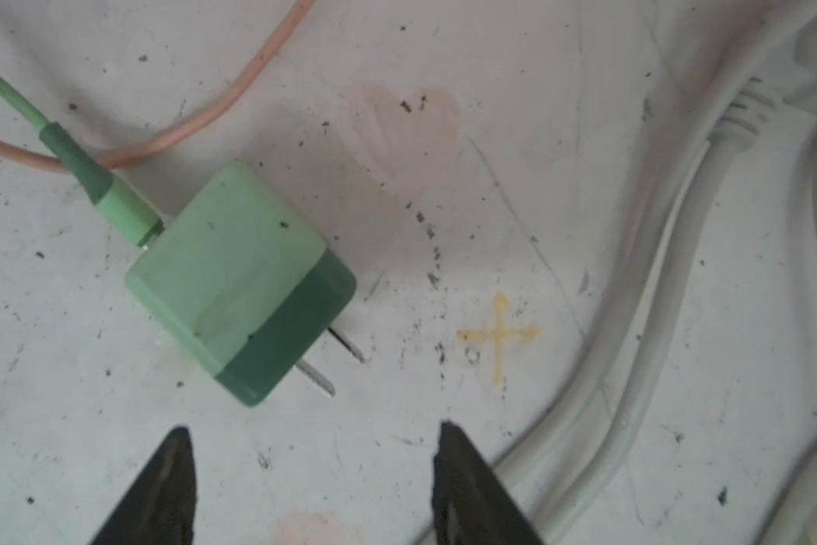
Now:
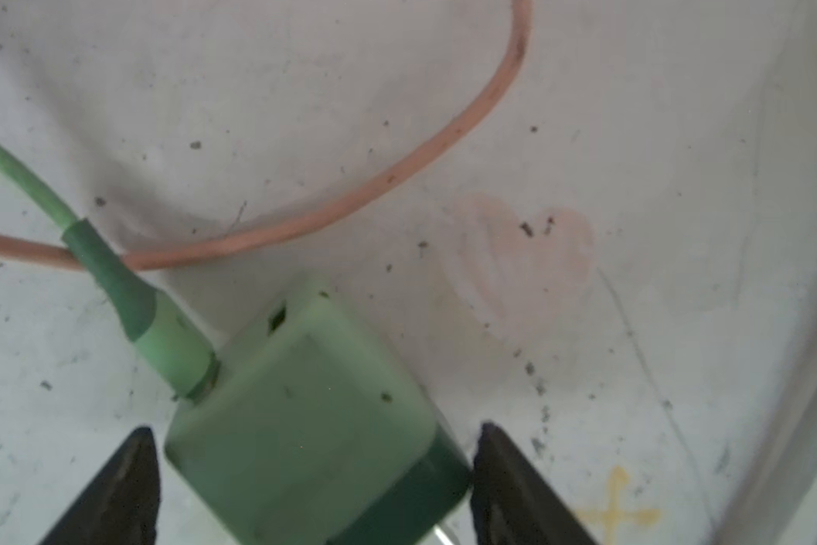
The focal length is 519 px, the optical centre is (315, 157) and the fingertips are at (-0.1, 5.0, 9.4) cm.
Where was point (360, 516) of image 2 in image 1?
[272, 314]
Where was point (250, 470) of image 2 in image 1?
[189, 286]
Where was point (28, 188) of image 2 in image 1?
[13, 101]
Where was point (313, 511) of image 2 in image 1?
[237, 313]
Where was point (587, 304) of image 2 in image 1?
[460, 162]
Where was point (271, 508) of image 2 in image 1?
[206, 313]
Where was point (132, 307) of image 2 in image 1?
[94, 180]
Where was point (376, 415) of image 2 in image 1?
[277, 238]
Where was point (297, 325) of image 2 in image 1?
[216, 178]
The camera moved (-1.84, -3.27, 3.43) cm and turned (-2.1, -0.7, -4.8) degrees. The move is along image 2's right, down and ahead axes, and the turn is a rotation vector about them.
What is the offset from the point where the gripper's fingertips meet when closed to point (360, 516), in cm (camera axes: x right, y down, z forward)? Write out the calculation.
Match in image 1: (272, 314)
Lens distortion: small
Without the rotation = (272, 314) rotated by (2.1, 0.7, 4.8) degrees = (267, 290)
Disparity in y = 290 - 516 = -226 px
Pixels from centre = 290 - 157 = 133 px
Depth = (focal length * move down - pixels from centre * move ahead) / disparity = (519 * (-3.27) - 133 * 3.43) / (-226) = (-1697.13 - 456.19) / (-226) = -2153.32 / (-226) = 9.5 cm
Right of the camera: about 0.8 cm
Down from the camera: about 6.2 cm
Offset = (right, down, depth) - fingertips = (0.8, 6.2, 9.5) - (-0.1, 5.0, 9.4) = (0.9, 1.2, 0.1) cm
Between the fingers? maybe
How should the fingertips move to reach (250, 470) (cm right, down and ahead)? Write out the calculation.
Match in image 1: (189, 286)
Lens distortion: small
Without the rotation = (189, 286) rotated by (2.1, 0.7, 4.8) degrees = (187, 255)
Disparity in y = 255 - 470 = -215 px
Pixels from centre = 255 - 157 = 98 px
Depth = (focal length * move down - pixels from centre * move ahead) / disparity = (519 * (-3.27) - 98 * 3.43) / (-215) = (-1697.13 - 336.14) / (-215) = -2033.27 / (-215) = 9.5 cm
Right of the camera: about -1.2 cm
Down from the camera: about 5.3 cm
Offset = (right, down, depth) - fingertips = (-1.2, 5.3, 9.5) - (-0.1, 5.0, 9.4) = (-1.1, 0.3, 0.1) cm
Between the fingers? yes
